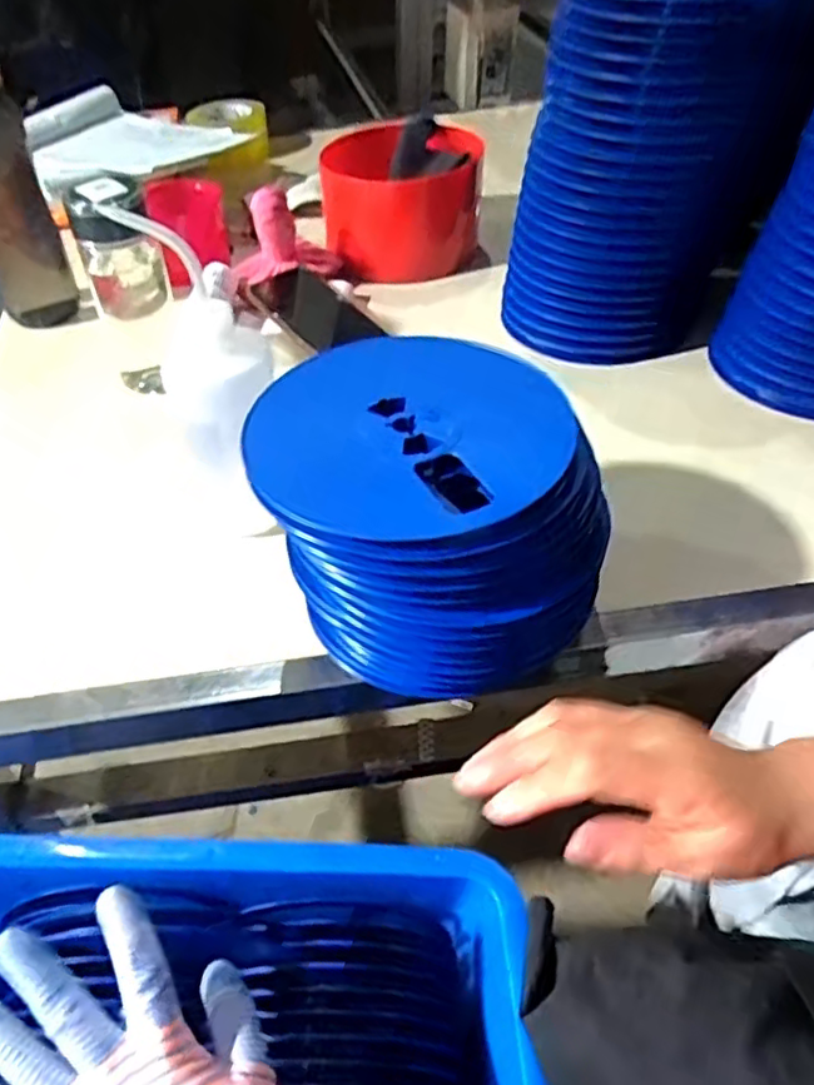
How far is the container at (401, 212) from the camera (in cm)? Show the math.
Edge pixels: (321, 198), (480, 198)
Actual size ≈ 17.2 cm
Apparent size = 480 - 321 = 159 px
Focal length ≈ 760 px
Depth = focal length × actual size / apparent size = 760 × 17.2 / 159 = 82.2 cm
